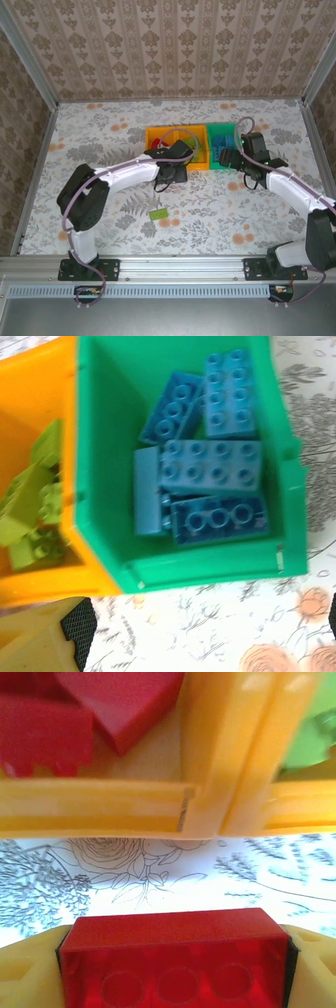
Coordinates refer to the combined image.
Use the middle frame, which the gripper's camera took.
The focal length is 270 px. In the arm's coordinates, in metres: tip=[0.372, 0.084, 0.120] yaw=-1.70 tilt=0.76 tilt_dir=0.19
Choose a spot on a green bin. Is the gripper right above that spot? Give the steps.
Green bin: at (102, 441)
Where the gripper would land: (254, 592)
Gap right in the picture ≈ -0.079 m
Gap up in the picture ≈ 0.094 m
Picture right, in the arm's axes = (cos(yaw), sin(yaw)) = (cos(-1.70), sin(-1.70)) = (-0.129, -0.992)
Picture up, in the arm's axes = (-sin(yaw), cos(yaw)) = (0.992, -0.129)
Move = gap right × picture right + gap up × picture up = -0.079 × (-0.129, -0.992) + 0.094 × (0.992, -0.129) = (0.103, 0.066) m
Goal = tip + move = (0.372, 0.084) + (0.103, 0.066) = (0.475, 0.150) m
Distance to move = √(0.103² + 0.066²) = 0.122 m
Lined up (within 0.02 m)? 0.122 ≥ 0.02, so no
